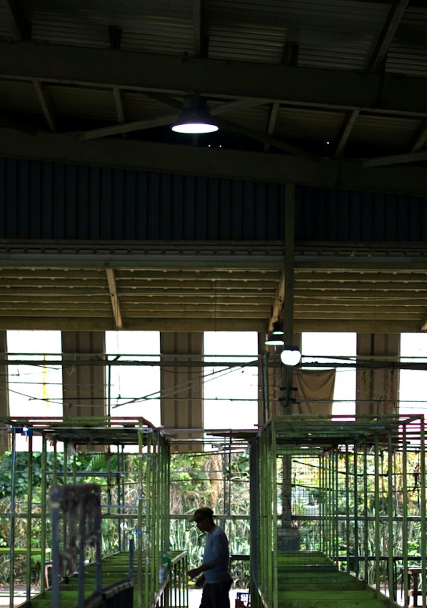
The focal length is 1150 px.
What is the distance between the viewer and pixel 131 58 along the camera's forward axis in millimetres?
14489

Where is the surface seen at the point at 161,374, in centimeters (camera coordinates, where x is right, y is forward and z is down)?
(-108, 2393, 147)

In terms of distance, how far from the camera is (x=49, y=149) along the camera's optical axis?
18.9 meters

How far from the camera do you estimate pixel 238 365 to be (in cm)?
2149

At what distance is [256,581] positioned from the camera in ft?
48.0

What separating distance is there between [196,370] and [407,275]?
5047 mm

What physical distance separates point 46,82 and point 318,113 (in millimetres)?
4107

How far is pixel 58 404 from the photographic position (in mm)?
23994

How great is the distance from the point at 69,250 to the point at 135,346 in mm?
5281

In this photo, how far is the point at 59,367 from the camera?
24.1 m

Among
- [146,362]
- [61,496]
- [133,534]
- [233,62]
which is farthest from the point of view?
[146,362]

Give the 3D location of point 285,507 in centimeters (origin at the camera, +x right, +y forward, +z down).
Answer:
(120, 1894, 337)

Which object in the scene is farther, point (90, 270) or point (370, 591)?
point (90, 270)

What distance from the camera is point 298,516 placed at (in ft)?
62.4

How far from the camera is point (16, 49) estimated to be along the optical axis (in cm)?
1458

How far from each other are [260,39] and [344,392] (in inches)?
451

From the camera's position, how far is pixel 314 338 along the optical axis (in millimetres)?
24359

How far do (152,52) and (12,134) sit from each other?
447 centimetres

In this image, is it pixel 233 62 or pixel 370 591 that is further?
pixel 233 62

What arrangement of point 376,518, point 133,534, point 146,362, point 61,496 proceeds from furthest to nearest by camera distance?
point 146,362
point 376,518
point 133,534
point 61,496

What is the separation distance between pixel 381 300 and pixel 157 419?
5384 millimetres

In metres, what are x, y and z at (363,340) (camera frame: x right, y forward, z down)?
(3.17, 24.24, 0.78)
